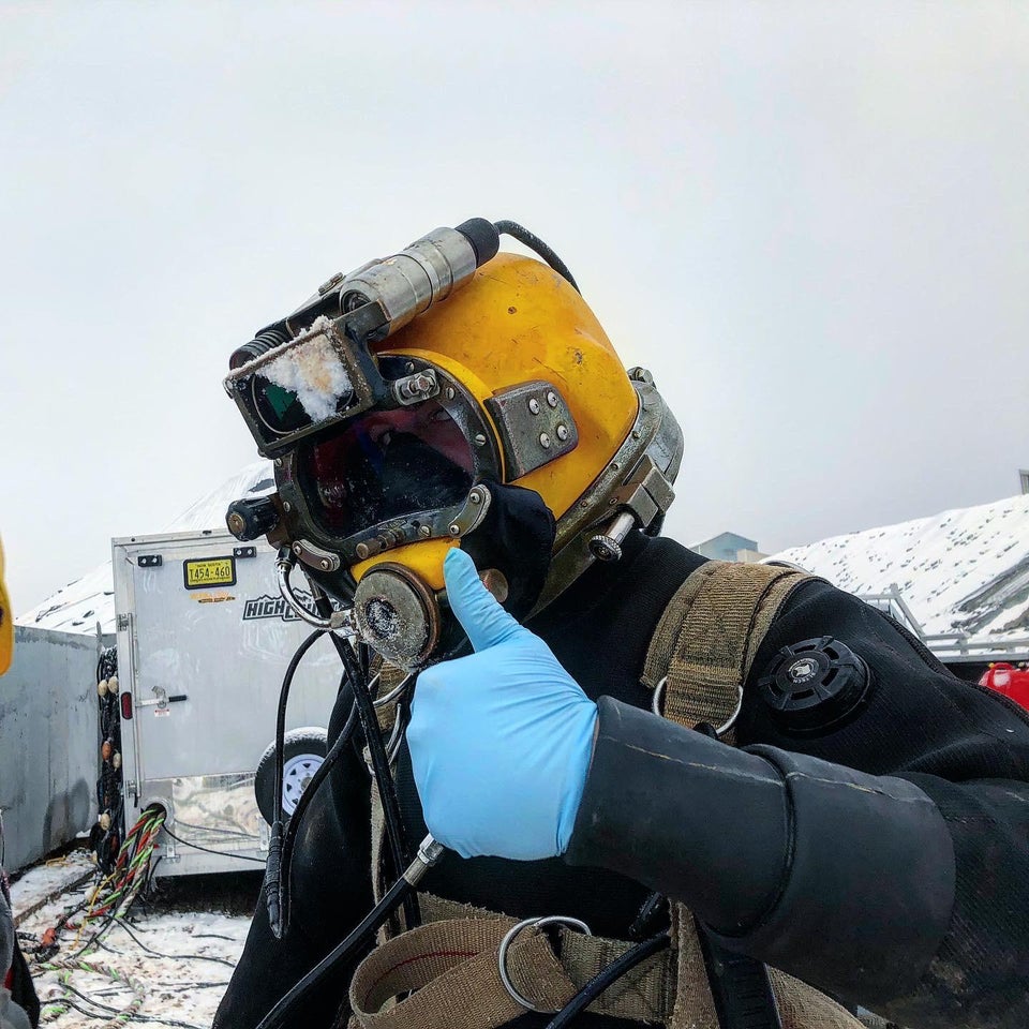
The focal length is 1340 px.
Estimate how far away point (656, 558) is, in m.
0.96
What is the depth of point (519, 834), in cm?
72.7
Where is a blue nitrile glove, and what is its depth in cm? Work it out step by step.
Location: (500, 734)
Endpoints: (463, 552), (515, 856)
Size in pixels = √((515 - 463)² + (856 - 552)²) = 308 px
Actual size ≈ 17.2 cm
Depth = focal length · actual size / size in pixels = 1340 · 17.2 / 308 = 74.8 cm
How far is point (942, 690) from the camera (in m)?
0.77
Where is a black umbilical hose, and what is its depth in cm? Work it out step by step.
Location: (277, 824)
Endpoints: (272, 934), (315, 629)
Size in pixels = √((315 - 272)² + (934 - 629)²) = 308 px
Actual size ≈ 22.4 cm
Depth = focal length · actual size / size in pixels = 1340 · 22.4 / 308 = 97.5 cm
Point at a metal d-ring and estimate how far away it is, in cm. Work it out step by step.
Location: (511, 939)
Endpoints: (508, 993), (554, 914)
Size in pixels = √((554 - 508)² + (993 - 914)²) = 91 px
Actual size ≈ 5.7 cm
Depth = focal length · actual size / size in pixels = 1340 · 5.7 / 91 = 83.9 cm
